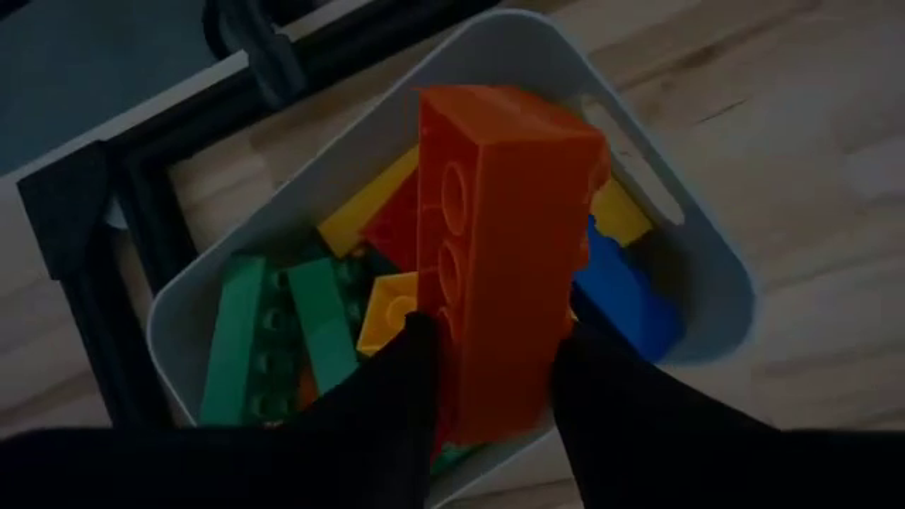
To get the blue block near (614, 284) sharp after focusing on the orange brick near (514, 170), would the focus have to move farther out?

yes

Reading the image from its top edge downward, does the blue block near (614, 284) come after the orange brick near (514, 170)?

yes

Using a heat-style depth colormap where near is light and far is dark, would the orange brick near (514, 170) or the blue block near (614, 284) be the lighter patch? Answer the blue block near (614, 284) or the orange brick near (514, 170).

the orange brick

